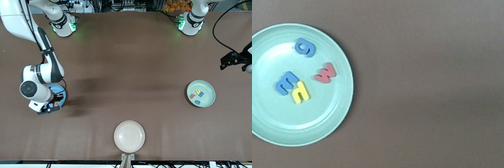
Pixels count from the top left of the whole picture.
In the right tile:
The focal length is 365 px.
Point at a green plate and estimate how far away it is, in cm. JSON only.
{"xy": [252, 110], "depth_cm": 59.9}
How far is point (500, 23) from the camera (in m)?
0.60
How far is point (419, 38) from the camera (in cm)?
60.2
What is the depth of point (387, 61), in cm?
60.5
